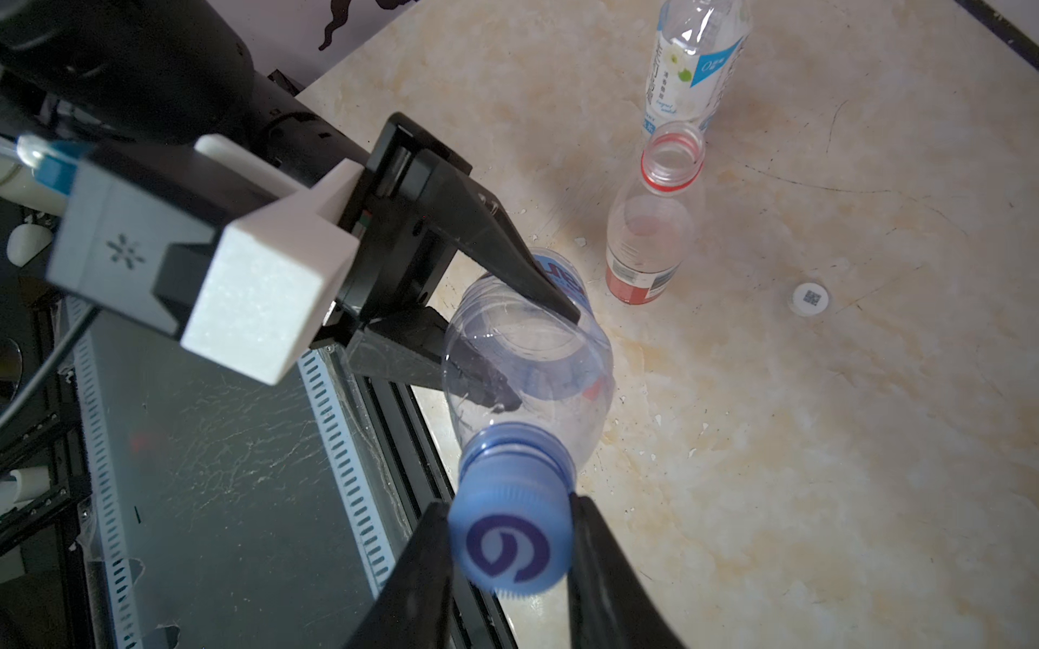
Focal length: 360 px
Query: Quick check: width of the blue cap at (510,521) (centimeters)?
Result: 2.8 centimeters
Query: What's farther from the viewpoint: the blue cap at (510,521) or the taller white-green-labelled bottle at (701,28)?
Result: The taller white-green-labelled bottle
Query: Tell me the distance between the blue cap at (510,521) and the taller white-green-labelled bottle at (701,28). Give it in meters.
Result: 0.307 meters
